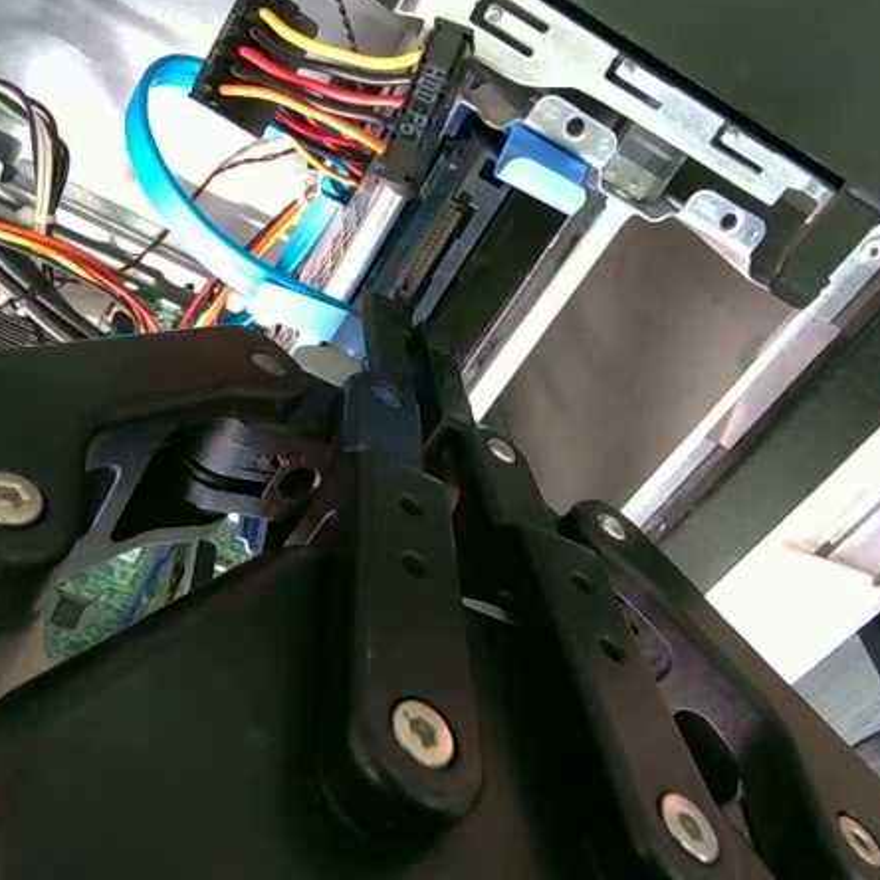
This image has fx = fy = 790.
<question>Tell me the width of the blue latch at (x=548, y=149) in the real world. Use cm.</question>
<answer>1.1 centimetres.</answer>
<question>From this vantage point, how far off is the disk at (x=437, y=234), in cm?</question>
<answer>15.7 centimetres.</answer>
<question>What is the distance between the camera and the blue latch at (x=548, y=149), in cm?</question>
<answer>14.2 centimetres.</answer>
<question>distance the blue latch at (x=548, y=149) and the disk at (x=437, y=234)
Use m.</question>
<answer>0.027 metres.</answer>
